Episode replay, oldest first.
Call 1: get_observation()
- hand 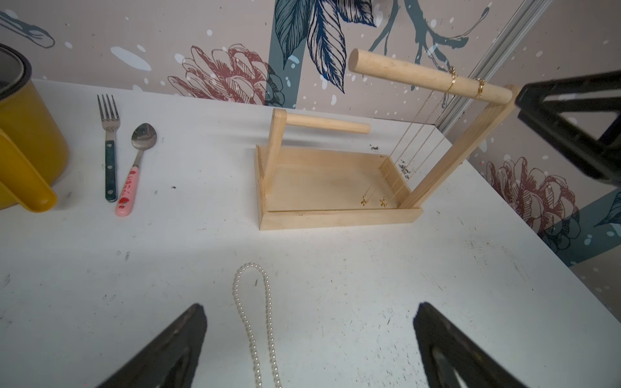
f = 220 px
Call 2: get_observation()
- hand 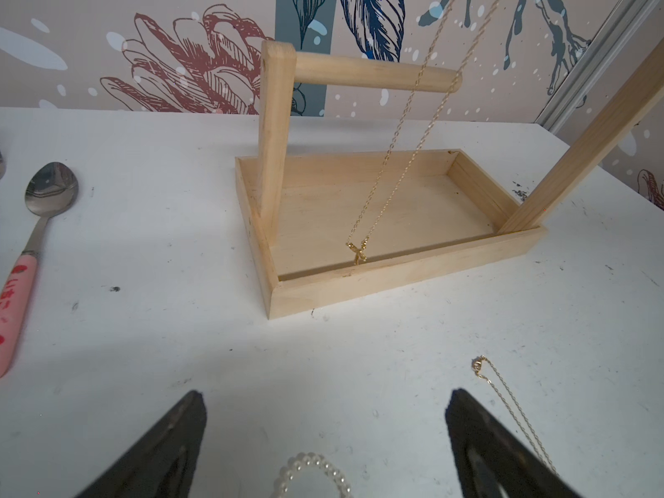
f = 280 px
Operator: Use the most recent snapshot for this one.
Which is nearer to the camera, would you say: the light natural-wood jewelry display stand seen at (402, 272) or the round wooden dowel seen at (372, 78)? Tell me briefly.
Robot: Looks like the round wooden dowel.
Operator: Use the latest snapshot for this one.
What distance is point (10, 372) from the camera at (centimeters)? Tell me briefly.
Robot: It's 15.8 cm away.
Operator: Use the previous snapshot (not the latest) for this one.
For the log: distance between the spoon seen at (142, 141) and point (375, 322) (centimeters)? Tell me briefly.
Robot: ~45.0 cm
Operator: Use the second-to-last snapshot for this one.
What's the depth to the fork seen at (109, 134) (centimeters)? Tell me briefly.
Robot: 36.4 cm or so.
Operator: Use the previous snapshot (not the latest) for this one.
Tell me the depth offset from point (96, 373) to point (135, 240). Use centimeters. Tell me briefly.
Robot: Point (135, 240) sits 7.9 cm further back.
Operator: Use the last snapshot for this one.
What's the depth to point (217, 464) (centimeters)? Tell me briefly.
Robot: Somewhere near 15.4 cm.
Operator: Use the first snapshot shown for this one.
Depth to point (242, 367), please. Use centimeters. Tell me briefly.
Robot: Estimated at 23.0 cm.
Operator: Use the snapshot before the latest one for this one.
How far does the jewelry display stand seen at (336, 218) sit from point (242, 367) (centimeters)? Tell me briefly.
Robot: The distance is about 21.8 cm.
